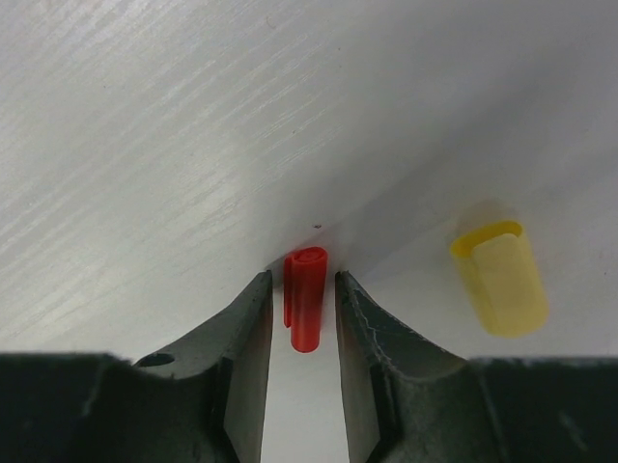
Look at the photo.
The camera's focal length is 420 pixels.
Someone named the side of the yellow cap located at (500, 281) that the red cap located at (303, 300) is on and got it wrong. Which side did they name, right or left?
right
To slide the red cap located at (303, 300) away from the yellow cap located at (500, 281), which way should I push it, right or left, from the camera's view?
left
